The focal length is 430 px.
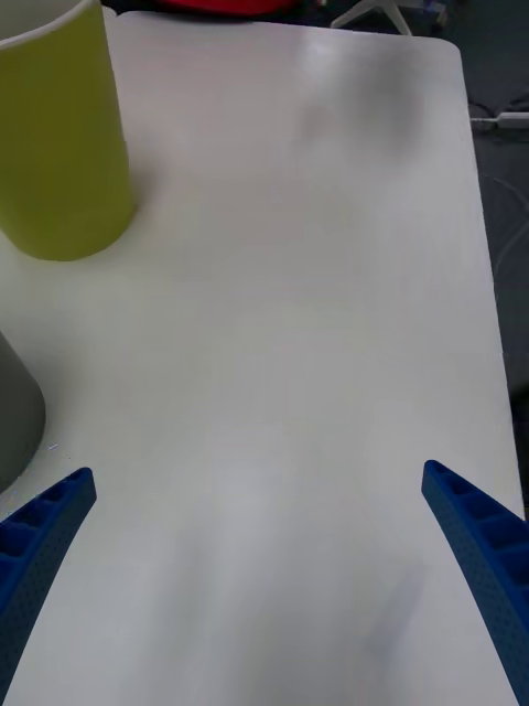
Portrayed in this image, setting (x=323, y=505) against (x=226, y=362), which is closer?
(x=323, y=505)

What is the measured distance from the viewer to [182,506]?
0.364m

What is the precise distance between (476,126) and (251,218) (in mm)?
1896

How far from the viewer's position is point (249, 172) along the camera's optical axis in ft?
1.847

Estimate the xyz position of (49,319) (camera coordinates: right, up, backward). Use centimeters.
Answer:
(-22.3, 3.8, -45.0)

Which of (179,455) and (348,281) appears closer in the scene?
(179,455)

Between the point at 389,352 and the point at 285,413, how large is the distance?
0.127 m

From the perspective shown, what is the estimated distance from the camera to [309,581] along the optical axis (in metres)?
0.339

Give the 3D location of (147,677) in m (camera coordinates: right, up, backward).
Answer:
(-0.083, -0.231, -0.307)

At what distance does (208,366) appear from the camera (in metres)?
0.427

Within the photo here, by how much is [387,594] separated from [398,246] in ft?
1.198

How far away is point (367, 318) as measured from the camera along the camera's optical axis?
460mm

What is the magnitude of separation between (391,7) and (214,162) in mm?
2257

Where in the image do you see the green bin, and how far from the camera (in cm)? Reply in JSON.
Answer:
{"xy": [61, 145], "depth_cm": 36.9}

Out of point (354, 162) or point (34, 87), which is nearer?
point (34, 87)

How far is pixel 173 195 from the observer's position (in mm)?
540

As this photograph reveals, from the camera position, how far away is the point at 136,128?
0.602 metres

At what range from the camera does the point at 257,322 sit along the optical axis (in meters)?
0.453
